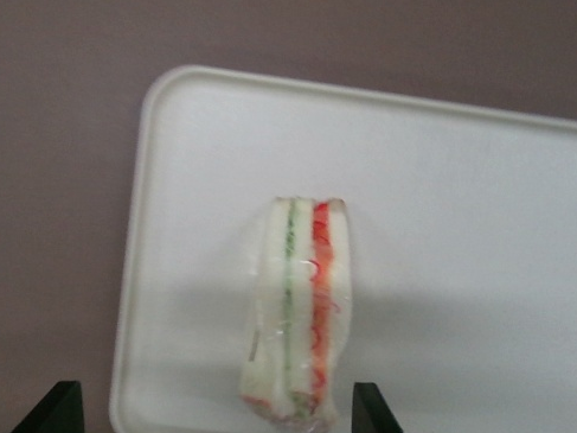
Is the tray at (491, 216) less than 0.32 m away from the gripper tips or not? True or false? True.
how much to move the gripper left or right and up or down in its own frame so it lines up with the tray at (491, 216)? Right: 0.174 m, up: 0.043 m.
